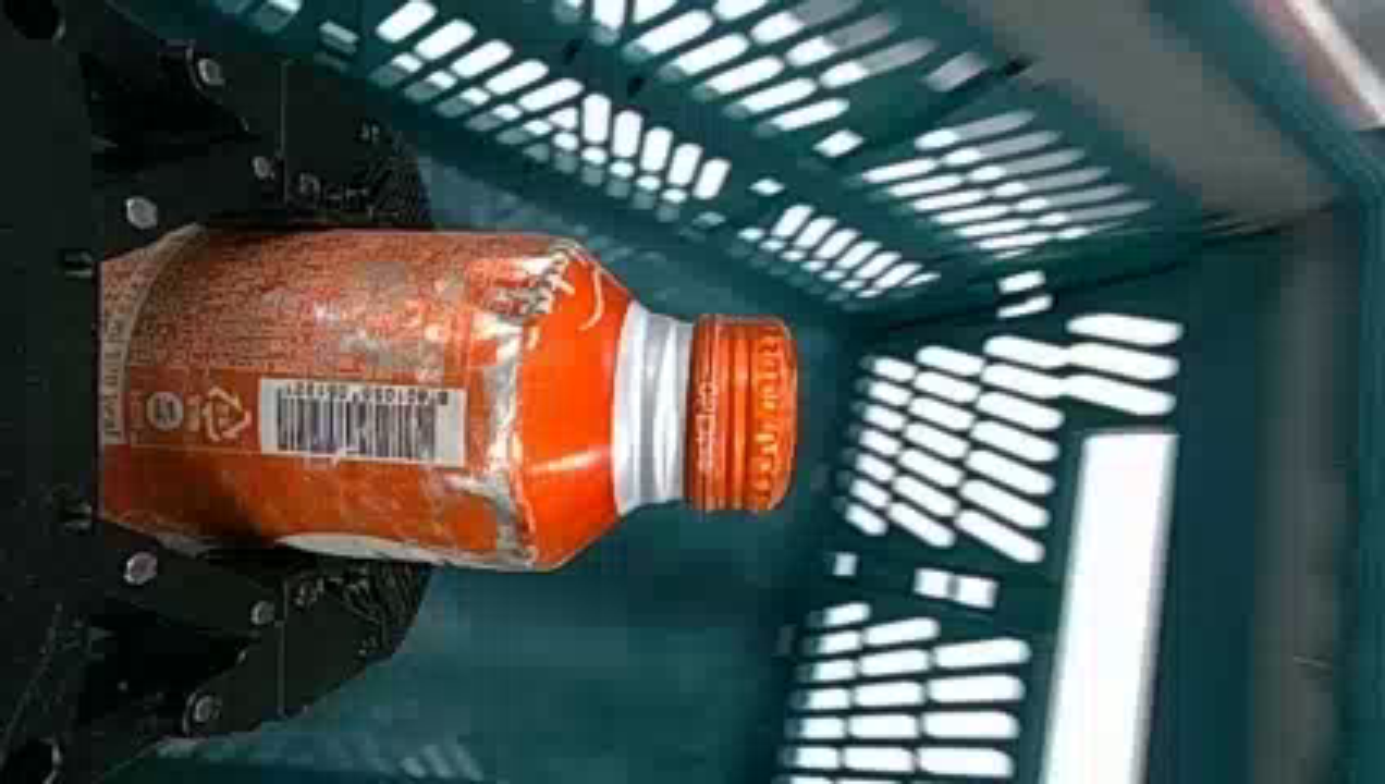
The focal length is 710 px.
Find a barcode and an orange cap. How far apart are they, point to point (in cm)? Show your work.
Barcode: at (360, 423), depth ≈ 12.3 cm
Orange cap: at (743, 413), depth ≈ 13.1 cm
Difference in the image plane ≈ 6.7 cm
Depth difference = 13.1 − 12.3 = 0.8 cm
Total distance = √(difference in the image plane² + depth difference²) = √(6.7² + 0.8²) = 6.7 cm
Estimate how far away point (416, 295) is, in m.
0.128
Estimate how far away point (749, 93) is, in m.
0.242
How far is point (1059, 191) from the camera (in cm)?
25.1
